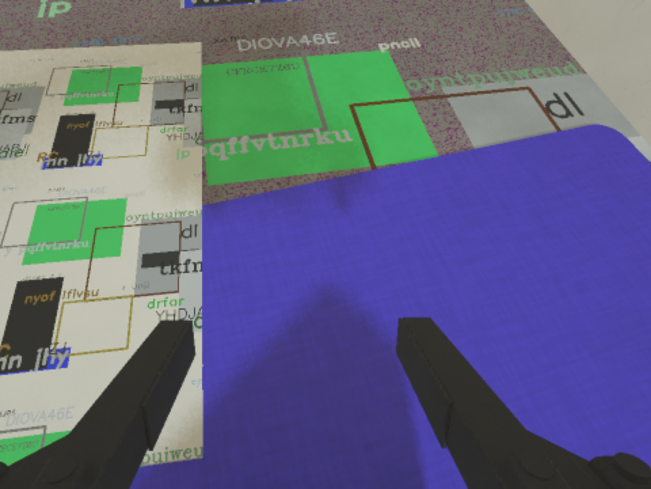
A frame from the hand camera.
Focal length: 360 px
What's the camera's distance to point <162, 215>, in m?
0.208

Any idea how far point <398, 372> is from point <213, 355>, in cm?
9.1

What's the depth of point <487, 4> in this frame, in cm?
36.1

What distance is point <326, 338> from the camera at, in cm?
18.5

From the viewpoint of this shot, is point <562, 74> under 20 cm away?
no

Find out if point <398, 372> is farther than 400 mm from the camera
no

